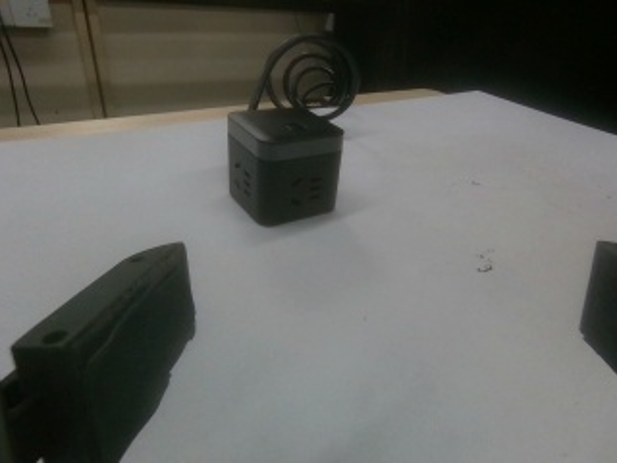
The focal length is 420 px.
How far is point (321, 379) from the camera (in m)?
0.174
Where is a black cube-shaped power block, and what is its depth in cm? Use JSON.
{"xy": [284, 139], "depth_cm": 24.2}
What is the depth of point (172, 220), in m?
0.259
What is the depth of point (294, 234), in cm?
26.3
